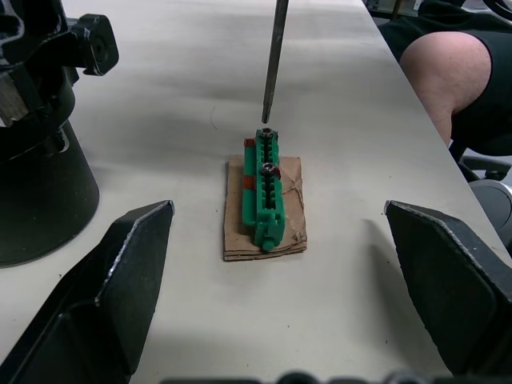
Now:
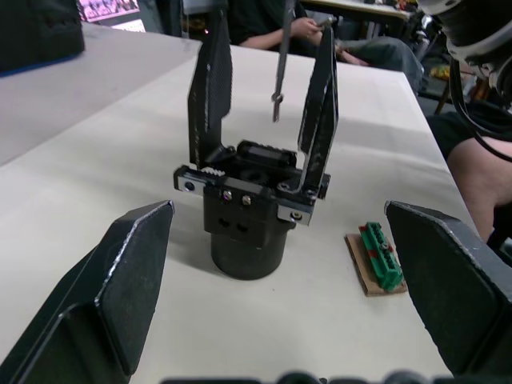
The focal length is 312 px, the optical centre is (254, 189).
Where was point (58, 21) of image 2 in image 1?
out of view
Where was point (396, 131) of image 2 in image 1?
[322, 16]
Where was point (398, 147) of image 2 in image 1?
[324, 33]
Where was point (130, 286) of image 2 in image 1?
on the gripper
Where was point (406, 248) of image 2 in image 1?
on the gripper
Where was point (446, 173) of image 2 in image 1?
[387, 56]
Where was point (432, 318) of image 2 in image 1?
on the gripper
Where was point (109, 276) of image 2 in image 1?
on the gripper
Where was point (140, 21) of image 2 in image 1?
out of view
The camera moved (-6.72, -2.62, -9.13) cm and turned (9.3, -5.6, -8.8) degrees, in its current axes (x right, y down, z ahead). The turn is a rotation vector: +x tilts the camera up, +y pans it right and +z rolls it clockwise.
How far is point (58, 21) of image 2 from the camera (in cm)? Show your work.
In image 1: out of view, so can't triangulate
Depth by eye: about 43.6 cm
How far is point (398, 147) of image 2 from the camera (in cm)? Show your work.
In image 1: (324, 33)
Lens distortion: small
With the camera's turn undone = (324, 33) rotated by (-9.3, 5.6, 8.8) degrees = (370, 102)
Parallax in y = 102 - 147 = -45 px
Pixels from centre = 102 - 189 = -87 px
Depth = (focal length * move down - pixels from centre * move ahead) / parallax = (312 * (-2.62) - (-87) * (-9.13)) / (-45) = (-817.44 - 794.31) / (-45) = -1611.75 / (-45) = 35.8 cm
